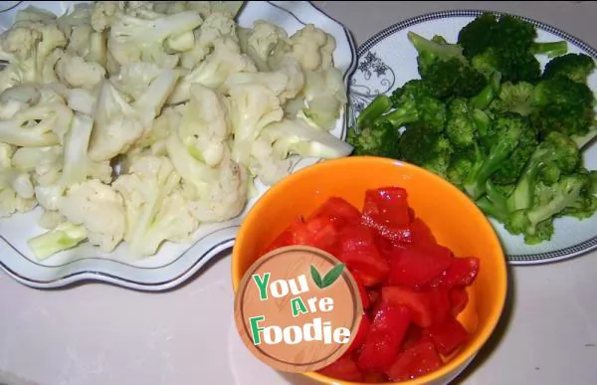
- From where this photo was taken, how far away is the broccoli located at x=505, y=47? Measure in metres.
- 0.505 m
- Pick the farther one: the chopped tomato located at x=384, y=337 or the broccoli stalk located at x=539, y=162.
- the broccoli stalk
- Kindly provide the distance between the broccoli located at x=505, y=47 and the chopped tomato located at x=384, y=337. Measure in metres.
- 0.187 m
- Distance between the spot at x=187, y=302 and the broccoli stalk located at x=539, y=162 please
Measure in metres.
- 0.184 m
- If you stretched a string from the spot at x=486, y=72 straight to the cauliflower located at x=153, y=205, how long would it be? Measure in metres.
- 0.183 m
